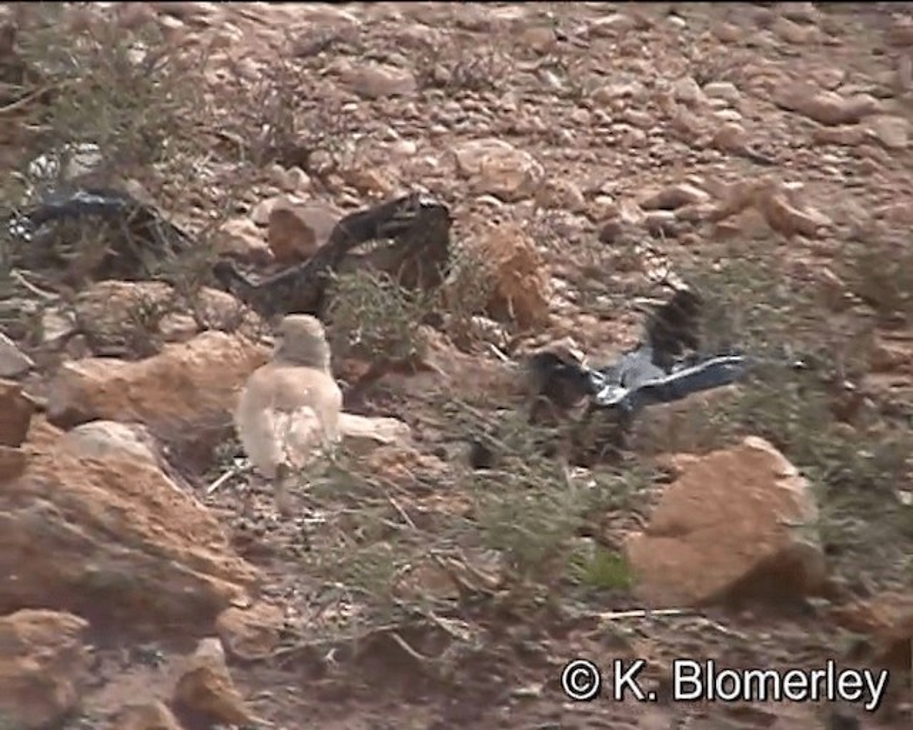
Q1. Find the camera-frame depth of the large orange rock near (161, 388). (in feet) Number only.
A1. 8.7

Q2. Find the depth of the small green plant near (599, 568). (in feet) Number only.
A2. 8.0

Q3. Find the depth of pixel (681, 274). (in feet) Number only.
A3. 9.4

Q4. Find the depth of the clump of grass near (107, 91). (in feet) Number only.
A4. 10.0

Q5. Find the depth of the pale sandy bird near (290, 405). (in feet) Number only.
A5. 8.3

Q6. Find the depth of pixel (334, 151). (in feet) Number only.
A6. 10.0

